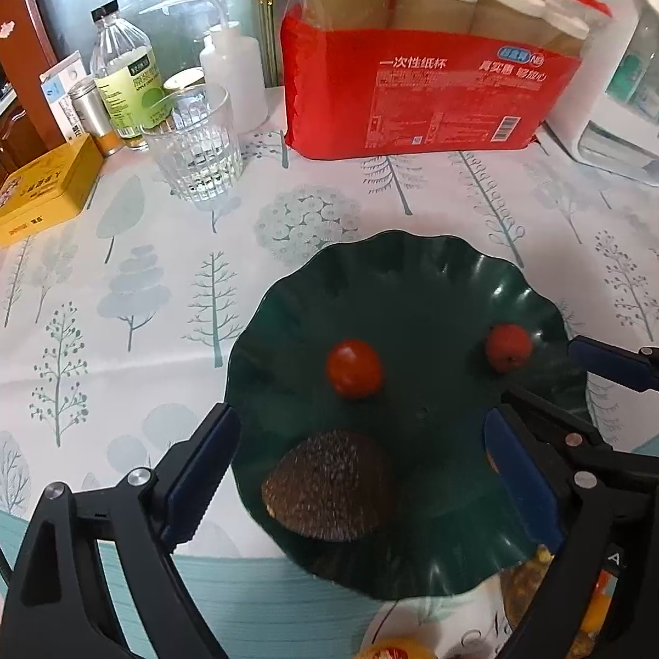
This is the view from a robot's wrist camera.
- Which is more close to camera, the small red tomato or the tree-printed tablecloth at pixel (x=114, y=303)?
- the small red tomato
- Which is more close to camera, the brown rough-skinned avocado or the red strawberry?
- the brown rough-skinned avocado
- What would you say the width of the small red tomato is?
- 0.031 m
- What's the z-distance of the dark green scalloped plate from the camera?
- 0.236 m
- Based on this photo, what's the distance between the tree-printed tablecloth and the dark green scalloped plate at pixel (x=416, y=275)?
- 0.246 m
